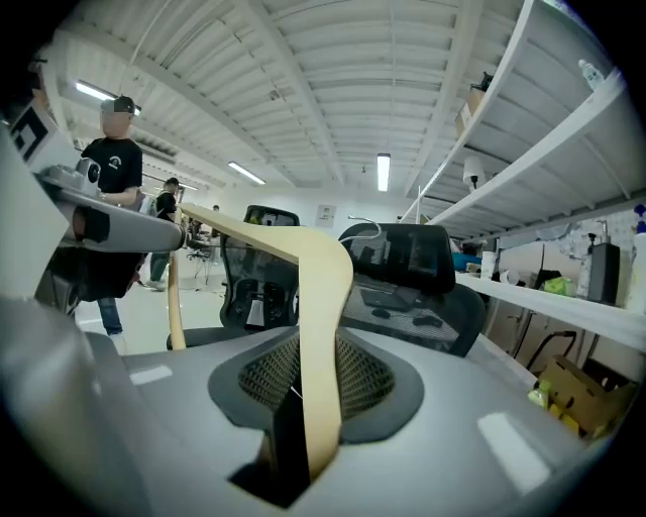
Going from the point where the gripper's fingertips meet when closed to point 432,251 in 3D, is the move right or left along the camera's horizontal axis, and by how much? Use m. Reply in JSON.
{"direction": "right", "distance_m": 0.256}

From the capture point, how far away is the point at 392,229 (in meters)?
0.400

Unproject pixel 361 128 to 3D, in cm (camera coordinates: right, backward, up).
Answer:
(54.8, -168.7, 171.2)

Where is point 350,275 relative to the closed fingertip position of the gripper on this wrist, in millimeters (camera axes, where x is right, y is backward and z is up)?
(31, -16, 36)

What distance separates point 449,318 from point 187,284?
303.2 cm

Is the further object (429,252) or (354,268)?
(354,268)

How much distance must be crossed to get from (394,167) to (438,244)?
2.820 metres

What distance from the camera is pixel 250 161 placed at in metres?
3.019

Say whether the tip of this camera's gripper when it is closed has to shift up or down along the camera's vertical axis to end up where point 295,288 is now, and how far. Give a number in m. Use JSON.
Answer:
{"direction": "down", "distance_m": 0.139}

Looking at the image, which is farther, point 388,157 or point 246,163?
point 246,163

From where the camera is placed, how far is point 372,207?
315.9 centimetres

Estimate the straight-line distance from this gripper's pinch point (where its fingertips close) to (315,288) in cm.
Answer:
2.8

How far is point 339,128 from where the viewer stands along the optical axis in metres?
1.774

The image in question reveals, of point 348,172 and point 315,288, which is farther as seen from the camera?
point 348,172

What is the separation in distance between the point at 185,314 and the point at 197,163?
12.745 ft

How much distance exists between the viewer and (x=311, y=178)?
3586 millimetres

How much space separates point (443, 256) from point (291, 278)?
70.8cm

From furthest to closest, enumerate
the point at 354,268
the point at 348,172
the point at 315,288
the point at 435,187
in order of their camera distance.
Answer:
the point at 348,172, the point at 435,187, the point at 354,268, the point at 315,288

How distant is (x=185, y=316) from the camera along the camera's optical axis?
1257 mm

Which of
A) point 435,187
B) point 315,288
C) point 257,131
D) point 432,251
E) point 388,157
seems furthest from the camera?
point 257,131

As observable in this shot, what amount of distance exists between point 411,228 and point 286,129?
2572 millimetres

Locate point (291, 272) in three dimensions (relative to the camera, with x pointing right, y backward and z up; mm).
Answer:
(-164, -806, -95)

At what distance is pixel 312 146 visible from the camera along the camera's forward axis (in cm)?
230.6

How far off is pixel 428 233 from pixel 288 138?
2780 millimetres

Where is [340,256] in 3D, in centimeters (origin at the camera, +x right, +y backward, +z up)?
(1.6, -13.1, -0.2)

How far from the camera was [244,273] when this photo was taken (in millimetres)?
761

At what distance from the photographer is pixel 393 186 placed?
3053mm
